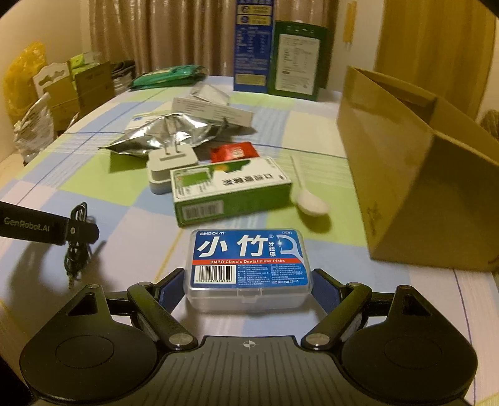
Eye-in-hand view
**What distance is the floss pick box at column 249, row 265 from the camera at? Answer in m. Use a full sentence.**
In camera coordinates, the floss pick box at column 249, row 265 has a depth of 0.133 m.

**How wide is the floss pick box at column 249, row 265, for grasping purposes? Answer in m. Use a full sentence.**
Edge to edge, the floss pick box at column 249, row 265 spans 0.073 m.

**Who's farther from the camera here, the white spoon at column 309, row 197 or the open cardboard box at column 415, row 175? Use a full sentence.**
In this photo, of the white spoon at column 309, row 197 and the open cardboard box at column 415, row 175, the more distant one is the white spoon.

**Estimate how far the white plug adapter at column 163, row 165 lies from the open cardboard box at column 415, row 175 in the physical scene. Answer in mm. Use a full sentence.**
In the real scene, the open cardboard box at column 415, row 175 and the white plug adapter at column 163, row 165 are separated by 238 mm, point to point.

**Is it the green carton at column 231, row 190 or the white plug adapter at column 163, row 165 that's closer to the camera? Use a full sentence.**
Of the green carton at column 231, row 190 and the white plug adapter at column 163, row 165, nearest the camera position is the green carton.

